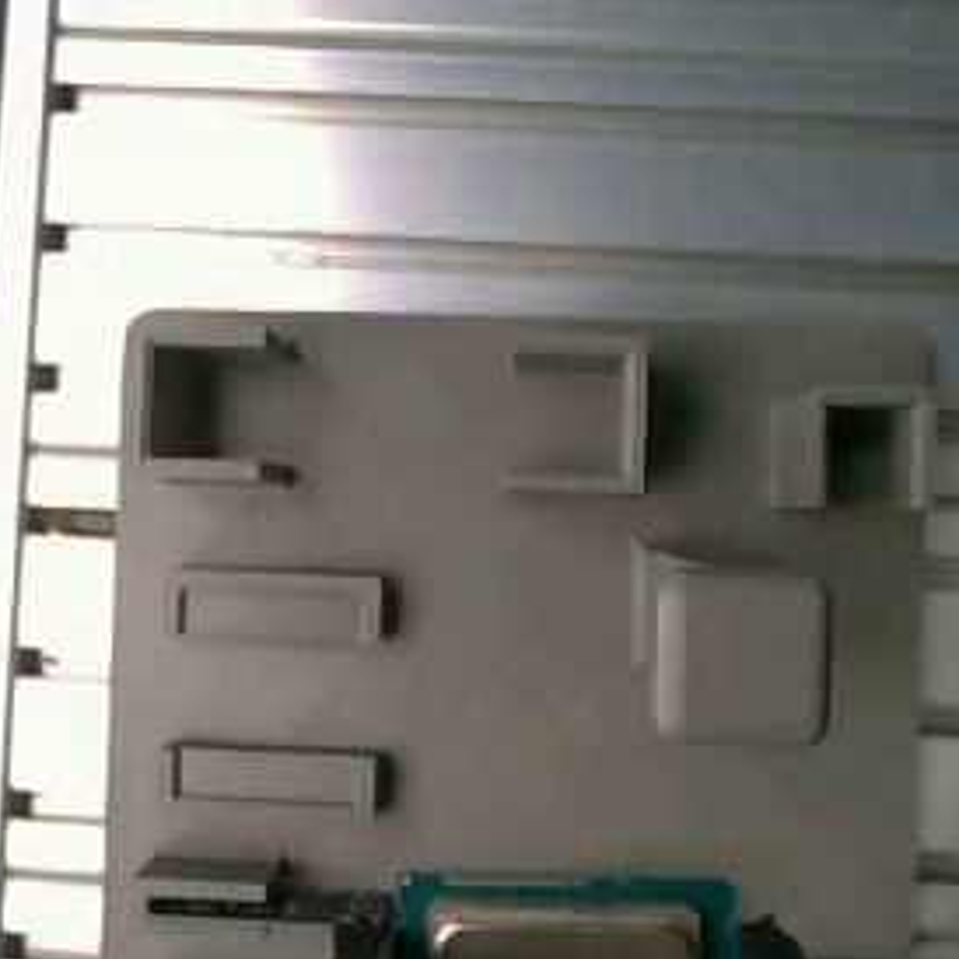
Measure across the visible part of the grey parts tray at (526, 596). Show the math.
Real size ≈ 21.7 cm
Edge pixels: (113, 688), (918, 706)
Size in the image = √((918 - 113)² + (706 - 688)²) = 805 px
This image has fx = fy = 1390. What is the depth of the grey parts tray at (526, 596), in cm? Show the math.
Depth = focal length × real size / size in the image = 1390 × 21.7 / 805 = 37.5 cm
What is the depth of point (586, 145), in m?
0.385
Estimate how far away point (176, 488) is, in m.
0.381
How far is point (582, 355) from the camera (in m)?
0.342
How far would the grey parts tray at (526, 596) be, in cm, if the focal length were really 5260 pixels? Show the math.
Depth = focal length × real size / size in the image = 5260 × 21.7 / 805 = 141.8 cm
